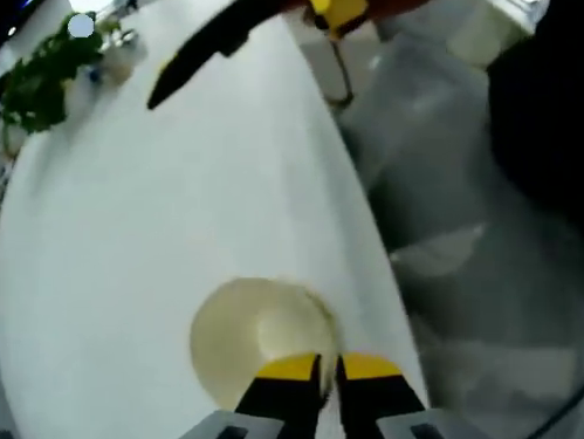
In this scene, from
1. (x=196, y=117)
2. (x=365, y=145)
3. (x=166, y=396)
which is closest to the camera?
(x=166, y=396)

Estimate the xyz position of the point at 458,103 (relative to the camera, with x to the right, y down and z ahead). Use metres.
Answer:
(0.148, -0.114, 0.176)

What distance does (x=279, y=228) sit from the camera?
257mm

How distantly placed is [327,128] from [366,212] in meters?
0.125

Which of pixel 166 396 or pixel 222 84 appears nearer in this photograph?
pixel 166 396

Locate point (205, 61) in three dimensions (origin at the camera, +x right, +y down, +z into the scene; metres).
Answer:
(-0.068, -0.120, 0.153)

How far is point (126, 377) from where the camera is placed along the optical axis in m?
0.208

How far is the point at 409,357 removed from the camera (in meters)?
0.196

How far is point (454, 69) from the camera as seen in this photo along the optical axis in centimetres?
16.8

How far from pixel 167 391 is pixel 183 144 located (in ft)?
1.026

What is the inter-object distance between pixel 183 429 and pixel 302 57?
564 mm

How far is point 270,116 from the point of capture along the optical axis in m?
0.320

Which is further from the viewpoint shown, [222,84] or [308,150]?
[222,84]

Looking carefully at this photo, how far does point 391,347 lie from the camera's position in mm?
202

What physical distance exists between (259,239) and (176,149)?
191mm

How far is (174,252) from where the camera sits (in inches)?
10.24

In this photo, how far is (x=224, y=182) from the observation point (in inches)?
11.29

